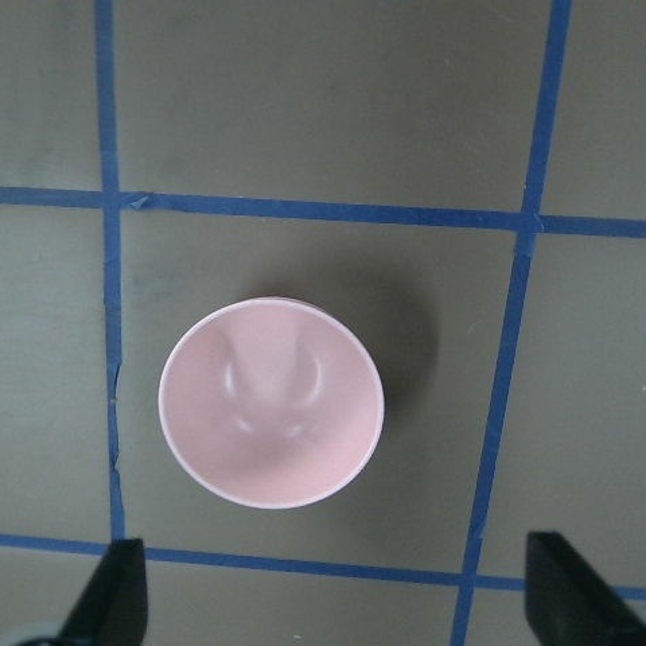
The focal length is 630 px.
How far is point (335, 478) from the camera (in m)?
0.34
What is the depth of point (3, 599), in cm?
44.0
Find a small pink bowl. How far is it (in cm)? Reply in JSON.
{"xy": [272, 397], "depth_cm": 37.8}
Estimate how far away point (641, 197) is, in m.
0.33
